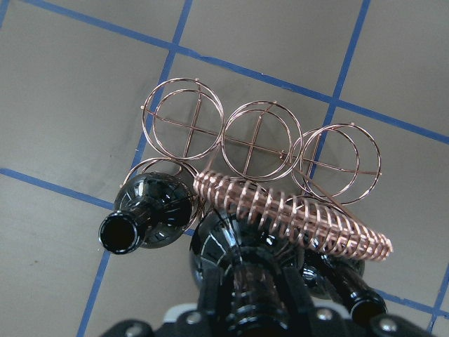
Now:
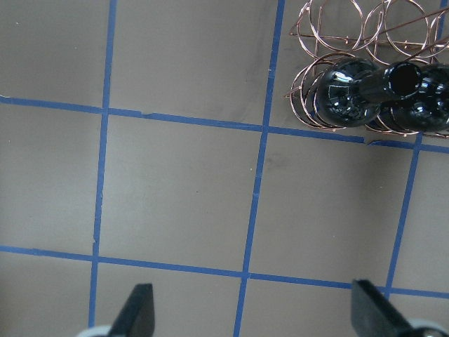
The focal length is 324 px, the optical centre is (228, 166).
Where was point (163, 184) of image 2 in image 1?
[2, 246]
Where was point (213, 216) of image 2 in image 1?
[48, 291]
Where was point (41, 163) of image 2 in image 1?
out of view
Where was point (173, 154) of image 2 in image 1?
[19, 216]
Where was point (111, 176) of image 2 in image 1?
out of view
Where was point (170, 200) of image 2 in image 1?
[5, 264]
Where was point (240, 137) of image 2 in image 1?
[94, 212]
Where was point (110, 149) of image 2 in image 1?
out of view
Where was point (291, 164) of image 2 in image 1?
[142, 252]
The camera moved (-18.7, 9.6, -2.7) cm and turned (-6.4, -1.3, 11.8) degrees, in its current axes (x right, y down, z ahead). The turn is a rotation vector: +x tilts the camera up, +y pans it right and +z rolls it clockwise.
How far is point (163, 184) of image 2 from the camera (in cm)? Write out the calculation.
In image 1: (2, 246)
Lens distortion: small
With the camera's turn undone = (2, 246) rotated by (6.4, 1.3, -11.8) degrees = (35, 249)
Shift in x = 35 - 163 = -128 px
Pixels from centre = 35 - 228 = -193 px
Depth = (focal length · move right - pixels from centre · move ahead) / shift = (324 · (-18.7) - (-193) · (-2.7)) / (-128) = (-6058.8 - 521.1) / (-128) = -6579.9 / (-128) = 51.4 cm
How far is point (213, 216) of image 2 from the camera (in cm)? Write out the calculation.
In image 1: (48, 291)
Lens distortion: small
With the camera's turn undone = (48, 291) rotated by (6.4, 1.3, -11.8) degrees = (89, 281)
Shift in x = 89 - 213 = -124 px
Pixels from centre = 89 - 228 = -139 px
Depth = (focal length · move right - pixels from centre · move ahead) / shift = (324 · (-18.7) - (-139) · (-2.7)) / (-124) = (-6058.8 - 375.3) / (-124) = -6434.1 / (-124) = 51.9 cm
